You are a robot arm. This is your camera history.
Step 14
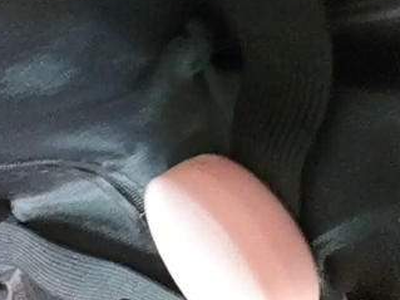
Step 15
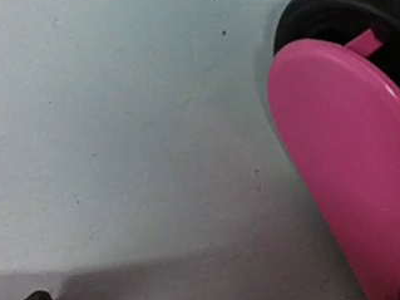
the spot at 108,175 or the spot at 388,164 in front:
the spot at 388,164
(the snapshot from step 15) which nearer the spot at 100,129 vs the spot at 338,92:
the spot at 338,92
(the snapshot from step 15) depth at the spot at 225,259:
5 inches
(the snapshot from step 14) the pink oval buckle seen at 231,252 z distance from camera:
4 inches
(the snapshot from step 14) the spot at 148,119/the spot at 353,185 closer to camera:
the spot at 353,185
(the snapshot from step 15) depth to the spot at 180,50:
5 inches
